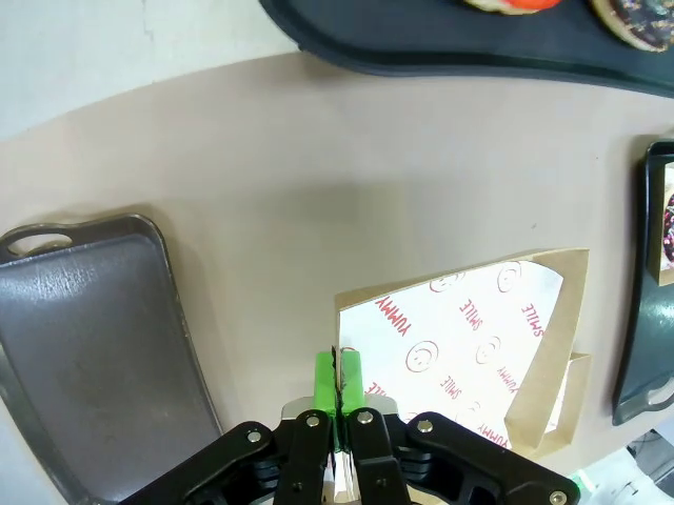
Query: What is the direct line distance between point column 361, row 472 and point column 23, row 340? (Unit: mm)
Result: 423mm
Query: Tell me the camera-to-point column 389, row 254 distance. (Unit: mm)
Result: 327mm
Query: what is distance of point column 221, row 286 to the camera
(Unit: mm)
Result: 321mm
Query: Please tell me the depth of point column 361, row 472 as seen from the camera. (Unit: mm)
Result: 78mm
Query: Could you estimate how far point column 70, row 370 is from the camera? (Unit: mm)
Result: 325mm
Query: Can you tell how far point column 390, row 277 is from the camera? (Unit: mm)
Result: 333mm
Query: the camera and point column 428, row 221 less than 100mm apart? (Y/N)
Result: N
